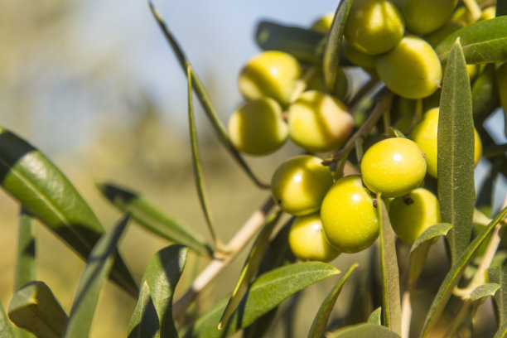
Q1. How far away does the olive fruit at pixel (350, 215) sit from the point where this was shot?
A1. 170 millimetres

Q2. distance camera the olive leaf at pixel (456, 153)
A2. 165 millimetres

Q3. Which is at less depth: the point at (392, 282) or the point at (300, 131)?
A3. the point at (392, 282)

Q4. How far is the point at (70, 205) from the olive leaf at pixel (456, 153)?
A4. 106 millimetres

Q5. Tell me how far into the scene the point at (243, 138) sits, measured from the camera.
A5. 218 millimetres

Q6. Depth estimate for the point at (70, 205), please.
A6. 193 millimetres

